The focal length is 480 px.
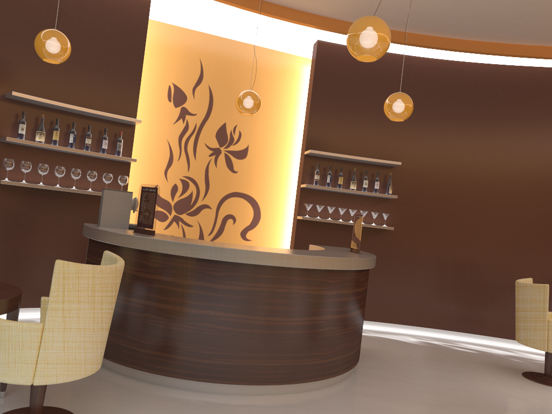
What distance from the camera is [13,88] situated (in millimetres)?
4846

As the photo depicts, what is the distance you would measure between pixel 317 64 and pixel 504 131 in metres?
2.70

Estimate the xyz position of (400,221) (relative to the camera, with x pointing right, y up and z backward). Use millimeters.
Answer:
(1714, -196, -6566)

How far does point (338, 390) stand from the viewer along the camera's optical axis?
3.97 meters

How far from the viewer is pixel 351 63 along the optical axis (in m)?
6.53

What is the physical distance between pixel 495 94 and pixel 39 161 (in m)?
5.80

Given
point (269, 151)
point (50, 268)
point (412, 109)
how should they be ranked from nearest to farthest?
point (412, 109) < point (50, 268) < point (269, 151)

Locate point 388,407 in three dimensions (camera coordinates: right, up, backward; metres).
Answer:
(0.87, -1.56, -3.70)

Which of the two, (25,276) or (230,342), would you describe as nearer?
(230,342)

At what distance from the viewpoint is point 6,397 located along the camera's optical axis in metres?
3.11

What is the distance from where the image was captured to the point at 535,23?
18.6 ft

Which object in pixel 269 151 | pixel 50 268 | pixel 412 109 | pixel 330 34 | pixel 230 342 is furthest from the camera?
pixel 269 151

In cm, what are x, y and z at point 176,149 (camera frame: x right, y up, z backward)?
(-137, 80, -656)

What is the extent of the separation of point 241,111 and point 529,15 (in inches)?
137

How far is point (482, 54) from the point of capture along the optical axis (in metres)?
6.41

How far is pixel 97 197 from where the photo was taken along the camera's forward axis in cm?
543

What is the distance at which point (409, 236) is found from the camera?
6.57 meters

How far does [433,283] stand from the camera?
258 inches

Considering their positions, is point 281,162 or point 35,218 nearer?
point 35,218

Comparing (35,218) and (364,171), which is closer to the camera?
(35,218)

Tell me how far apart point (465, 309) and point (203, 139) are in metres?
4.28

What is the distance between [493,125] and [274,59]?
3220 mm

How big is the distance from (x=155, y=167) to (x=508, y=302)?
16.7 ft
